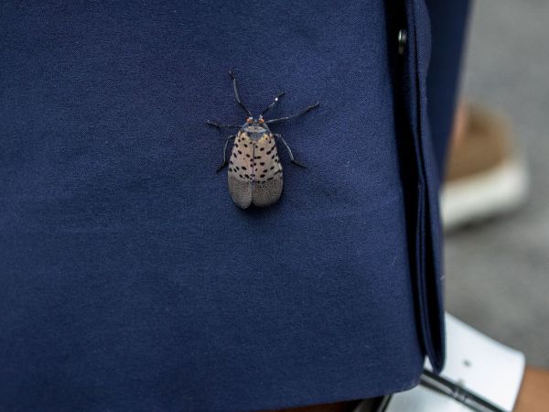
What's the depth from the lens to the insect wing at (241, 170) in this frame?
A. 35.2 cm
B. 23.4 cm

A

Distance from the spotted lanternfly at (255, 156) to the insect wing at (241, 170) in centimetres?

0.6 cm

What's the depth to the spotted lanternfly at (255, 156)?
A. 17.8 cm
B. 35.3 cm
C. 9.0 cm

B

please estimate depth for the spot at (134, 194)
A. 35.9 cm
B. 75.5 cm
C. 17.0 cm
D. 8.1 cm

A

